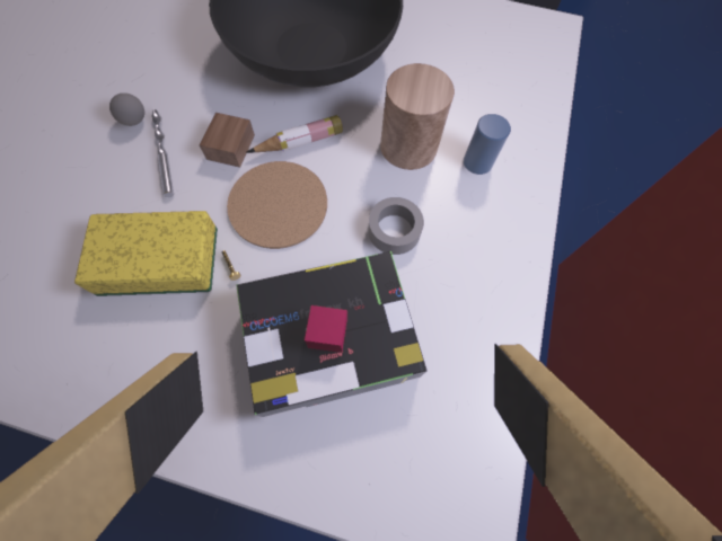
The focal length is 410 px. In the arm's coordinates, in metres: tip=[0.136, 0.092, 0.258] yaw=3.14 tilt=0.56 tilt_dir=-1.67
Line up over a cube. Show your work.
Cube: pixel (326, 328)
Where the gripper would land: (348, 414)
Error right in the image ≈ -0.014 m
Error up in the image ≈ 0.050 m
Image right, in the arm's axes = (cos(yaw), sin(yaw)) = (cos(3.14), sin(3.14)) = (-1.000, 0.002)
Image up, in the arm's axes = (-sin(yaw), cos(yaw)) = (-0.002, -1.000)
Move = error right × image right + error up × image up = -0.014 × (-1.000, 0.002) + 0.050 × (-0.002, -1.000) = (0.014, -0.050) m
Goal = tip + move = (0.136, 0.092) + (0.014, -0.050) = (0.150, 0.042) m
Distance to move = √(0.014² + (-0.050)²) = 0.052 m
Lined up to begin with (within 0.02 m)? 0.052 ≥ 0.02, so no
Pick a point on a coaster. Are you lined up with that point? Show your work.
Coaster: pixel (278, 204)
Where the gripper would land: (348, 414)
Error right in the image ≈ -0.063 m
Error up in the image ≈ 0.183 m
Image right, in the arm's axes = (cos(yaw), sin(yaw)) = (cos(3.14), sin(3.14)) = (-1.000, 0.002)
Image up, in the arm's axes = (-sin(yaw), cos(yaw)) = (-0.002, -1.000)
Move = error right × image right + error up × image up = -0.063 × (-1.000, 0.002) + 0.183 × (-0.002, -1.000) = (0.063, -0.183) m
Goal = tip + move = (0.136, 0.092) + (0.063, -0.183) = (0.199, -0.091) m
Distance to move = √(0.063² + (-0.183)²) = 0.194 m
Lined up (within 0.02 m)? 0.194 ≥ 0.02, so no
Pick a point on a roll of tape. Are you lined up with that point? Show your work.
Roll of tape: pixel (401, 211)
Where the gripper would land: (348, 414)
Error right in the image ≈ 0.049 m
Error up in the image ≈ 0.171 m
Image right, in the arm's axes = (cos(yaw), sin(yaw)) = (cos(3.14), sin(3.14)) = (-1.000, 0.002)
Image up, in the arm's axes = (-sin(yaw), cos(yaw)) = (-0.002, -1.000)
Move = error right × image right + error up × image up = 0.049 × (-1.000, 0.002) + 0.171 × (-0.002, -1.000) = (-0.049, -0.171) m
Goal = tip + move = (0.136, 0.092) + (-0.049, -0.171) = (0.087, -0.079) m
Distance to move = √((-0.049)² + (-0.171)²) = 0.178 m
Lined up (within 0.02 m)? 0.178 ≥ 0.02, so no
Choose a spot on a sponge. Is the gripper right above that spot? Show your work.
Sponge: pixel (148, 254)
Where the gripper would land: (348, 414)
Error right in the image ≈ -0.157 m
Error up in the image ≈ 0.121 m
Image right, in the arm's axes = (cos(yaw), sin(yaw)) = (cos(3.14), sin(3.14)) = (-1.000, 0.002)
Image up, in the arm's axes = (-sin(yaw), cos(yaw)) = (-0.002, -1.000)
Move = error right × image right + error up × image up = -0.157 × (-1.000, 0.002) + 0.121 × (-0.002, -1.000) = (0.157, -0.121) m
Goal = tip + move = (0.136, 0.092) + (0.157, -0.121) = (0.293, -0.029) m
Distance to move = √(0.157² + (-0.121)²) = 0.198 m
Lined up (within 0.02 m)? 0.198 ≥ 0.02, so no
